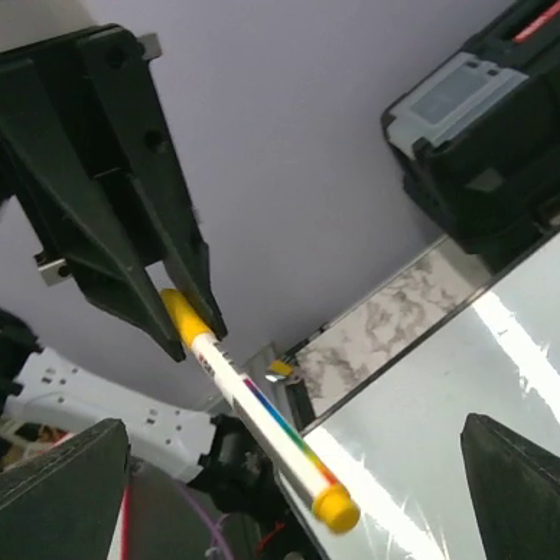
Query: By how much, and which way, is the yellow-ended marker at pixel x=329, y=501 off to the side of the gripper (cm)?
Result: 0.9 right
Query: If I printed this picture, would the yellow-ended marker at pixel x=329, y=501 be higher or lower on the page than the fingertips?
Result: lower
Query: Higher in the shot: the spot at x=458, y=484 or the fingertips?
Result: the fingertips
